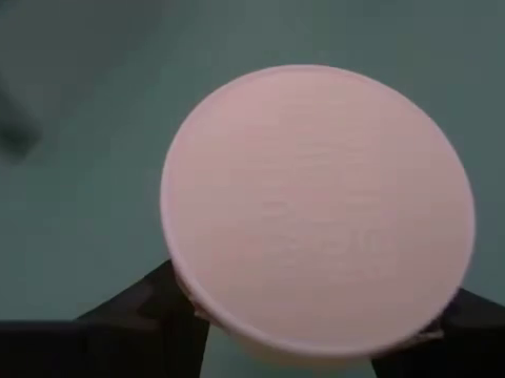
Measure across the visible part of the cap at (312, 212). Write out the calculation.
Physical size ≈ 5.3 cm
Opposite edges: (161, 212), (473, 212)
Size in pixels = 473 - 161 = 312 px
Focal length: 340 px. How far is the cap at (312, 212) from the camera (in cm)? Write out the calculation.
Depth = focal length · physical size / size in pixels = 340 · 5.3 / 312 = 5.8 cm
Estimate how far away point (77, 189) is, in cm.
19.8
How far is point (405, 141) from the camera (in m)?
0.063
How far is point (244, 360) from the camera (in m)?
0.141
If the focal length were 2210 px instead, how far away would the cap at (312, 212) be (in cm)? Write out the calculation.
Depth = focal length · physical size / size in pixels = 2210 · 5.3 / 312 = 37.5 cm
